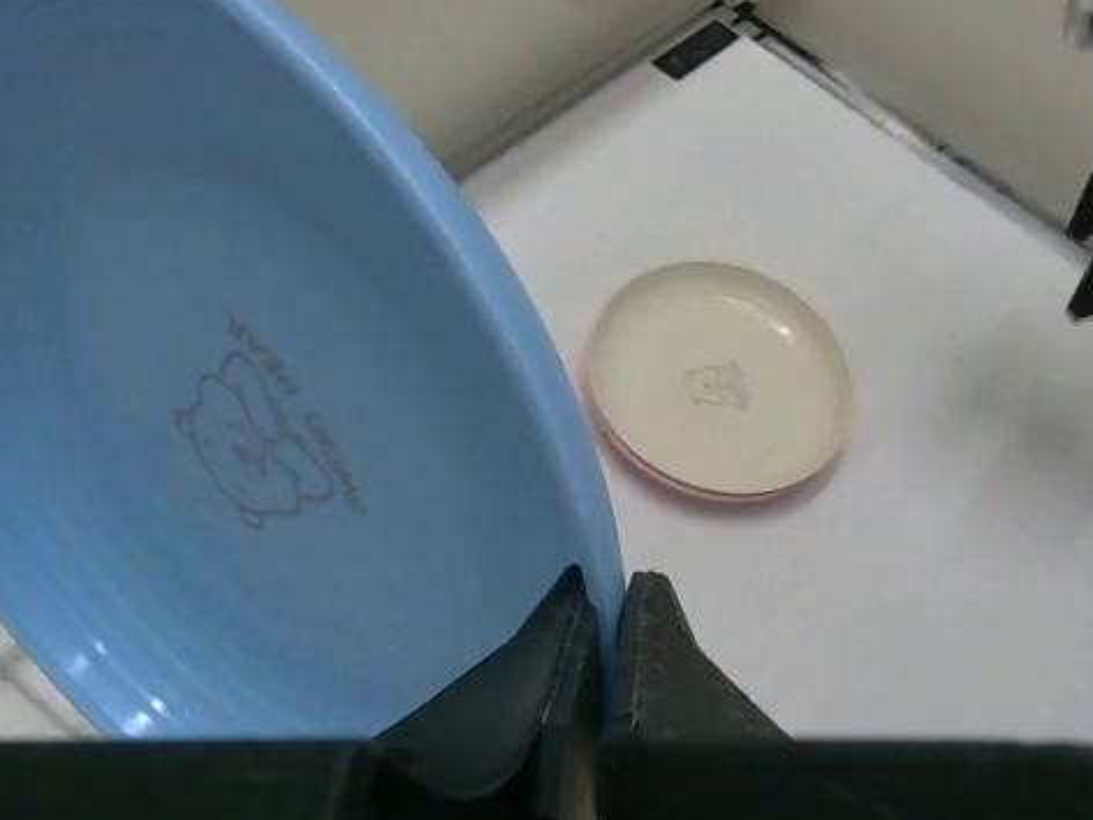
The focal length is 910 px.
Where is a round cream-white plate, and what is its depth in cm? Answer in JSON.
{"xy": [716, 376], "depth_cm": 69.0}
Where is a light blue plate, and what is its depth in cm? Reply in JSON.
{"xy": [262, 469], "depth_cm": 19.0}
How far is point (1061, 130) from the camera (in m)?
0.872
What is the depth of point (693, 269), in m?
0.713
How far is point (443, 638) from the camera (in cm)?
18.3
